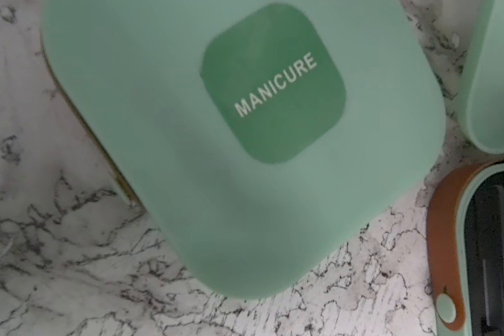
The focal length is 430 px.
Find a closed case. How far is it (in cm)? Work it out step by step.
Position in the image: (241, 88)
Edges: (109, 157), (403, 10)
Apparent size = sqrt((403 - 109)**2 + (157 - 10)**2) = 329 px
Physical size ~ 10.1 cm
Depth = focal length * physical size / apparent size = 430 * 10.1 / 329 = 13.2 cm
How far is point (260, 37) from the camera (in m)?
0.128
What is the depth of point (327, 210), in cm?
13.8
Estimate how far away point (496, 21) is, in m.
0.139
